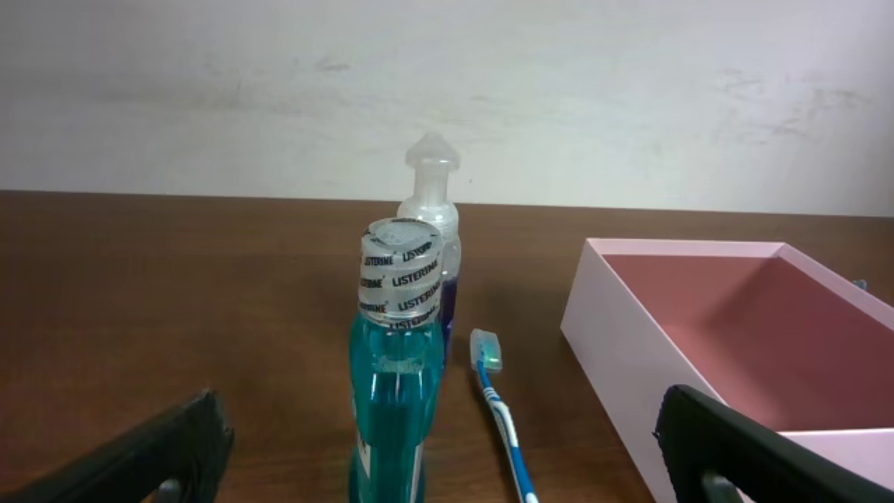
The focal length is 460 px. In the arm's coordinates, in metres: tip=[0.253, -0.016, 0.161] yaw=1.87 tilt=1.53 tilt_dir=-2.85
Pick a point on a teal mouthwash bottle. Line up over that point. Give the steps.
Teal mouthwash bottle: pixel (398, 377)
Where the gripper would land: below the image
Gap right in the image ≈ -0.013 m
Gap up in the image ≈ 0.055 m
Image right, in the arm's axes = (cos(yaw), sin(yaw)) = (cos(1.87), sin(1.87)) = (-0.295, 0.956)
Image up, in the arm's axes = (-sin(yaw), cos(yaw)) = (-0.956, -0.295)
Move = gap right × image right + gap up × image up = -0.013 × (-0.295, 0.956) + 0.055 × (-0.956, -0.295) = (-0.049, -0.029) m
Goal = tip + move = (0.253, -0.016) + (-0.049, -0.029) = (0.204, -0.045) m
Distance to move = √((-0.049)² + (-0.029)²) = 0.057 m
Lined up before the move (within 0.02 m)? 0.057 ≥ 0.02, so no
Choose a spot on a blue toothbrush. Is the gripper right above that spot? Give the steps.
Blue toothbrush: pixel (499, 418)
Where the gripper would land: below the image
Gap right in the image ≈ 0.052 m
Gap up in the image ≈ 0.149 m
Image right, in the arm's axes = (cos(yaw), sin(yaw)) = (cos(1.87), sin(1.87)) = (-0.295, 0.956)
Image up, in the arm's axes = (-sin(yaw), cos(yaw)) = (-0.956, -0.295)
Move = gap right × image right + gap up × image up = 0.052 × (-0.295, 0.956) + 0.149 × (-0.956, -0.295) = (-0.158, 0.006) m
Goal = tip + move = (0.253, -0.016) + (-0.158, 0.006) = (0.095, -0.010) m
Distance to move = √((-0.158)² + 0.006²) = 0.158 m
Lined up (within 0.02 m)? 0.158 ≥ 0.02, so no
